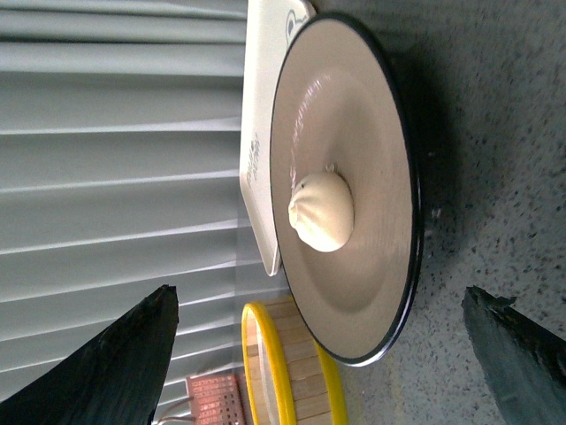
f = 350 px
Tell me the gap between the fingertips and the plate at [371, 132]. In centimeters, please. 14.1 cm.
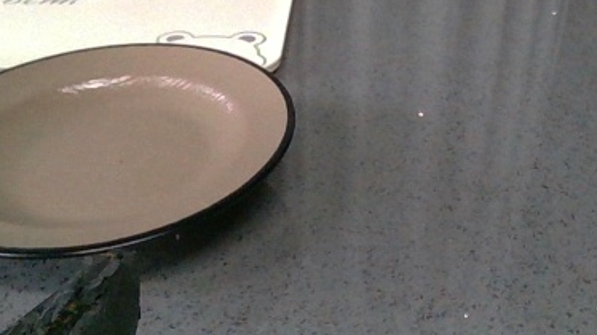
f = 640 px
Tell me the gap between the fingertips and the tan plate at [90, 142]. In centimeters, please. 34.5 cm.
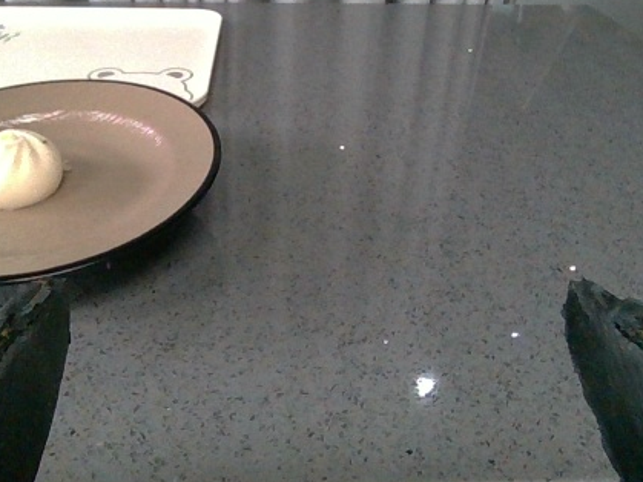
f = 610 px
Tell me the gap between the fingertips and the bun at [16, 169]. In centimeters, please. 29.8 cm.
